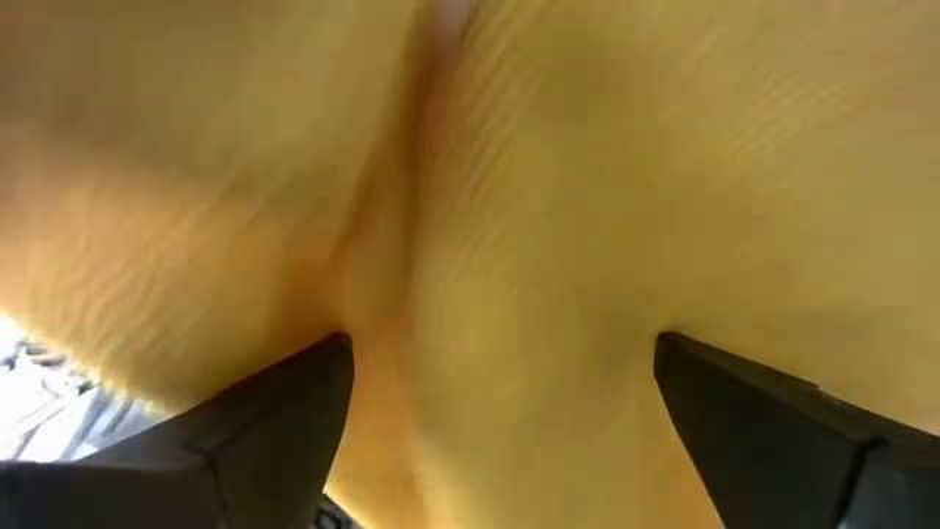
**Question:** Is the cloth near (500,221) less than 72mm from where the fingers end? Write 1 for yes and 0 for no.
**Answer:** 1

